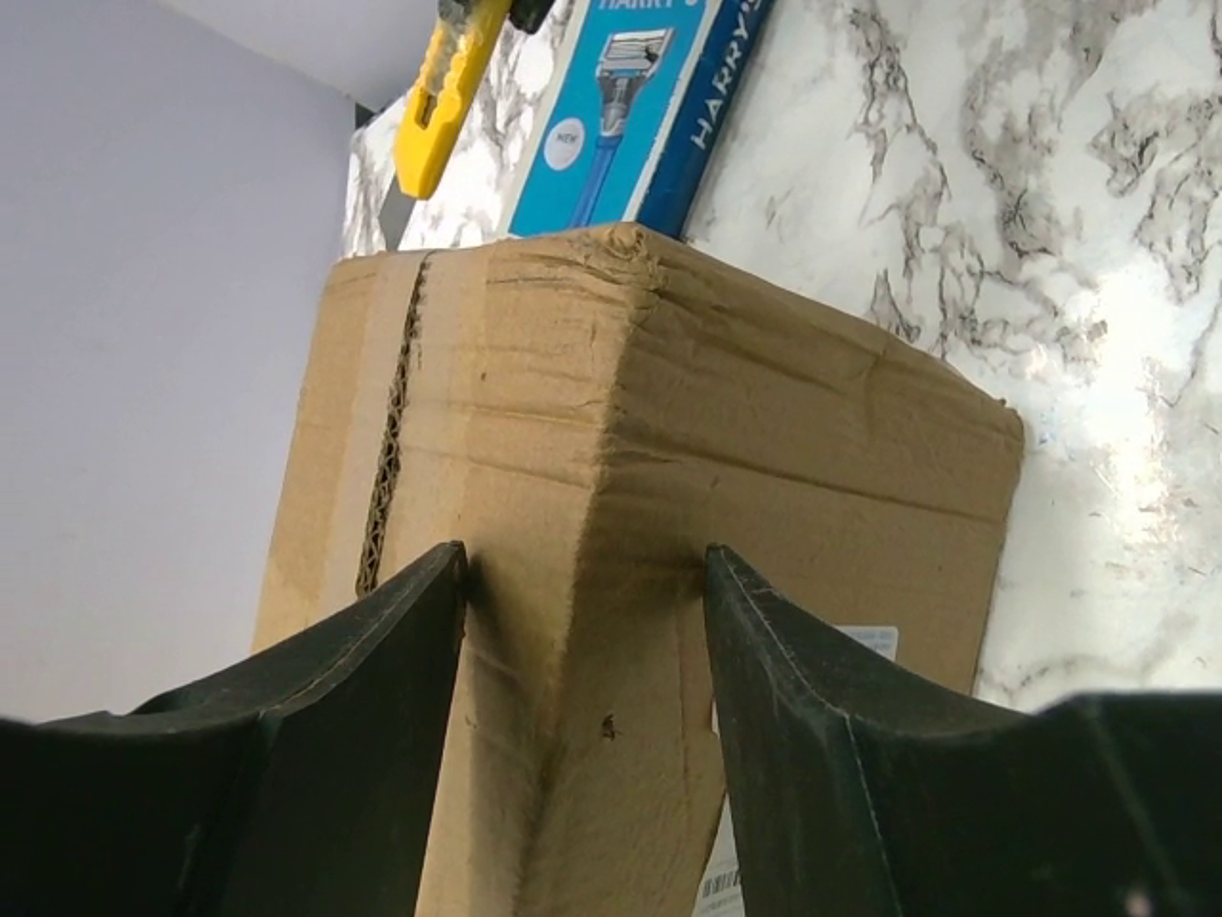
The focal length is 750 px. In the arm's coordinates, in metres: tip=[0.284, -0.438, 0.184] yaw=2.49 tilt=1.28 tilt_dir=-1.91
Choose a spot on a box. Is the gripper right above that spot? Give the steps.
Box: pixel (592, 405)
Going straight down, the gripper lands at: (584, 561)
Offset right in the image: about 0.024 m
Offset up in the image: about 0.022 m
Image right, in the arm's axes = (cos(yaw), sin(yaw)) = (cos(2.49), sin(2.49)) = (-0.795, 0.606)
Image up, in the arm's axes = (-sin(yaw), cos(yaw)) = (-0.606, -0.795)
Move = offset right * image right + offset up * image up = 0.024 * (-0.795, 0.606) + 0.022 * (-0.606, -0.795) = (-0.032, -0.003) m
Goal = tip + move = (0.284, -0.438) + (-0.032, -0.003) = (0.252, -0.441) m
Distance to move = sqrt((-0.032)^2 + (-0.003)^2) = 0.032 m
Lined up (within 0.02 m)? 0.032 >= 0.02, so no
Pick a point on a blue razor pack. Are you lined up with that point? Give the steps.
Blue razor pack: pixel (652, 67)
Going straight down, the gripper lands at: (584, 561)
Offset right in the image: about -0.090 m (measured in the arm's xy plane; from this camera angle, the point appears right of the landing spot)
Offset up in the image: about 0.265 m
Image right, in the arm's axes = (cos(yaw), sin(yaw)) = (cos(2.49), sin(2.49)) = (-0.795, 0.606)
Image up, in the arm's axes = (-sin(yaw), cos(yaw)) = (-0.606, -0.795)
Move = offset right * image right + offset up * image up = -0.090 * (-0.795, 0.606) + 0.265 * (-0.606, -0.795) = (-0.089, -0.265) m
Goal = tip + move = (0.284, -0.438) + (-0.089, -0.265) = (0.195, -0.703) m
Distance to move = sqrt((-0.089)^2 + (-0.265)^2) = 0.280 m
Lined up (within 0.02 m)? 0.280 >= 0.02, so no
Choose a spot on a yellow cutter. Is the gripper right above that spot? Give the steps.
Yellow cutter: pixel (464, 37)
Going straight down, the gripper lands at: (584, 561)
Offset right in the image: about -0.023 m
Offset up in the image: about 0.133 m
Image right, in the arm's axes = (cos(yaw), sin(yaw)) = (cos(2.49), sin(2.49)) = (-0.795, 0.606)
Image up, in the arm's axes = (-sin(yaw), cos(yaw)) = (-0.606, -0.795)
Move = offset right * image right + offset up * image up = -0.023 * (-0.795, 0.606) + 0.133 * (-0.606, -0.795) = (-0.062, -0.120) m
Goal = tip + move = (0.284, -0.438) + (-0.062, -0.120) = (0.222, -0.558) m
Distance to move = sqrt((-0.062)^2 + (-0.120)^2) = 0.135 m
Lined up (within 0.02 m)? 0.135 >= 0.02, so no
